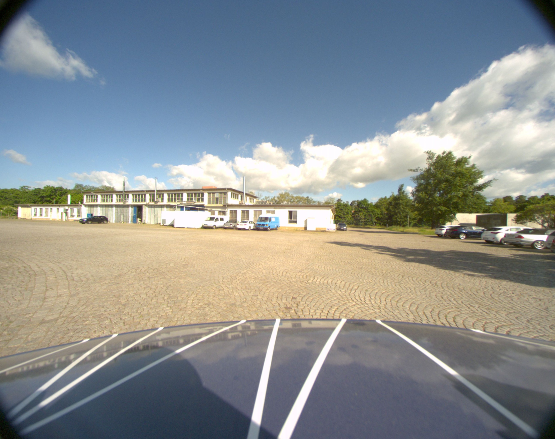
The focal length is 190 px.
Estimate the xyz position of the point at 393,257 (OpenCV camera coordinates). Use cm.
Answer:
(636, 195, 1075)

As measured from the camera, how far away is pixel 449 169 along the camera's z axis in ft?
85.0

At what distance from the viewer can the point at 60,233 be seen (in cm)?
1769

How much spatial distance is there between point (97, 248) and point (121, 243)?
79.5 inches

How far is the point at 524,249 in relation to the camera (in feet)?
45.4

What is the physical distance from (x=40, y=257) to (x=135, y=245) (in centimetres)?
353

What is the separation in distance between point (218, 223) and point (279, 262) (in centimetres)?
2436

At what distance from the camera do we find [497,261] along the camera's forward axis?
9.93m

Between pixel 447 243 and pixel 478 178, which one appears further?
pixel 478 178

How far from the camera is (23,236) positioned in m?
14.4

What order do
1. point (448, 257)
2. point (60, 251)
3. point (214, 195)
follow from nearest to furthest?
point (60, 251) → point (448, 257) → point (214, 195)

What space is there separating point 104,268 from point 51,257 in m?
3.97

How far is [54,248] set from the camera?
32.0 ft

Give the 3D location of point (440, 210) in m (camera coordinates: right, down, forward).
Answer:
(21.40, -1.53, 25.84)

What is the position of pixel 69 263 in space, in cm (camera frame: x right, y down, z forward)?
(-738, 148, 689)

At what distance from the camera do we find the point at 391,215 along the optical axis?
2355 inches

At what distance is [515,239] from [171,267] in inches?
830

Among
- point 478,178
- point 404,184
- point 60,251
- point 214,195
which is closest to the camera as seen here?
point 60,251

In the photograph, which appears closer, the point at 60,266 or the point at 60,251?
the point at 60,266

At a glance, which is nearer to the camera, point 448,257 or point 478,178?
point 448,257

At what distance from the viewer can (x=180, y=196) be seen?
4001 centimetres

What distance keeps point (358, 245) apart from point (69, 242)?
19.5 metres

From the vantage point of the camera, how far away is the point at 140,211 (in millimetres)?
46865
